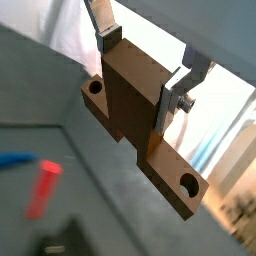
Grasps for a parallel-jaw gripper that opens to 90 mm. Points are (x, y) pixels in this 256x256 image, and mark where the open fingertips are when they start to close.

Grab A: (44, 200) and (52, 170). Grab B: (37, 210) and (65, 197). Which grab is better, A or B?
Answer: A

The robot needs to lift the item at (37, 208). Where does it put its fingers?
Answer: [[27, 171], [63, 194]]

